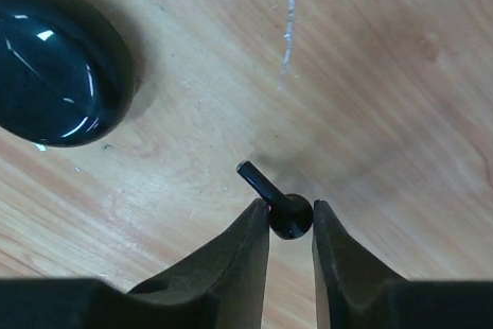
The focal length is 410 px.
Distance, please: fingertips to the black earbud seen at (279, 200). ~0.7 cm
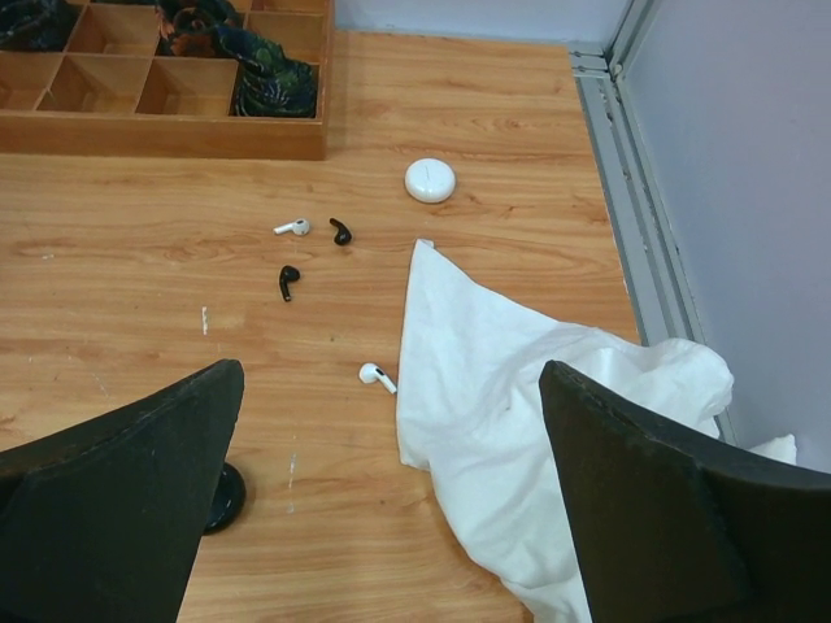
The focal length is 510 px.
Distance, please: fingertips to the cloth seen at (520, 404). ~23.1 cm
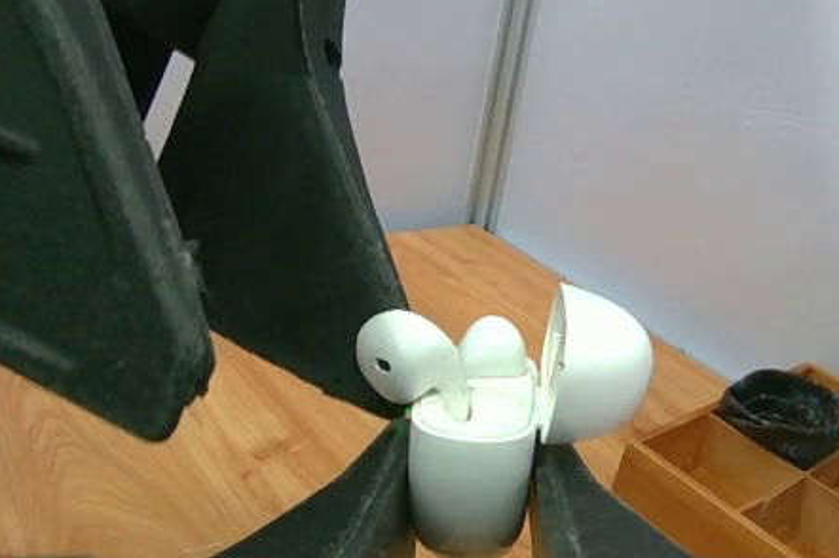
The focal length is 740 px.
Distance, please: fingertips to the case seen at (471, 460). ~3.8 cm
